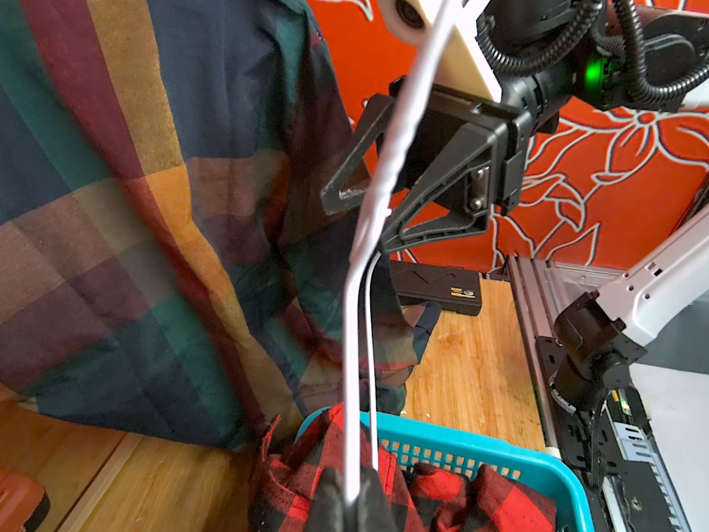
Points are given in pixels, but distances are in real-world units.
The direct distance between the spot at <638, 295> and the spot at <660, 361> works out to 26 centimeters.
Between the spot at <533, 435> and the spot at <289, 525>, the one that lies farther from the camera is the spot at <533, 435>.
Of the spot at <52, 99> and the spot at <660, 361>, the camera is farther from the spot at <660, 361>.
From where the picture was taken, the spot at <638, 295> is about 43 centimeters away.
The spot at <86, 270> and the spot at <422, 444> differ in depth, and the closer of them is the spot at <86, 270>.
